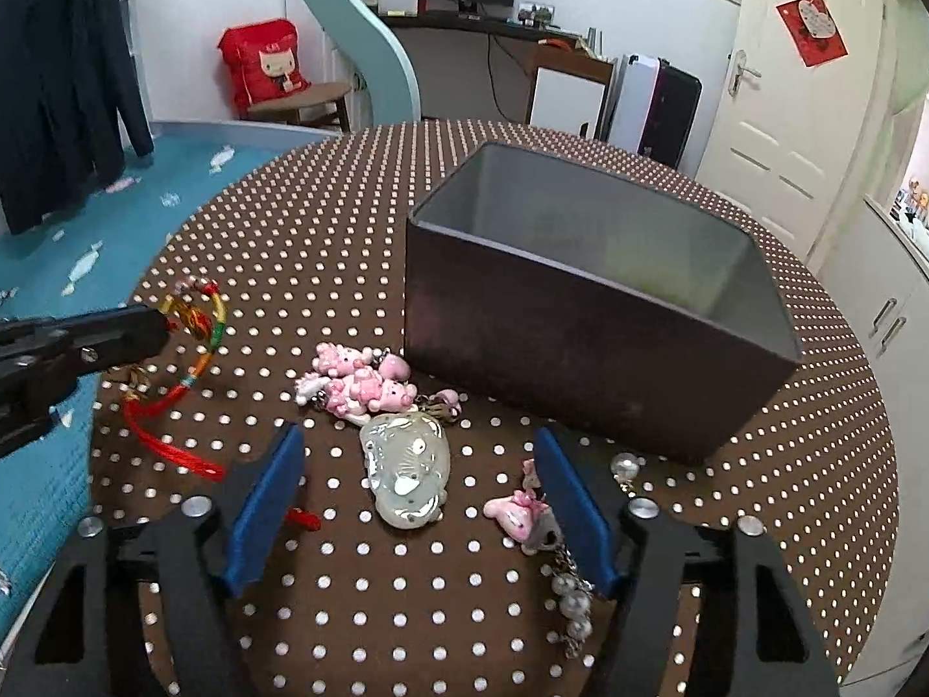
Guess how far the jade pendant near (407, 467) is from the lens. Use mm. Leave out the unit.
125
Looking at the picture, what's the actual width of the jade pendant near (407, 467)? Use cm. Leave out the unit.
2.8
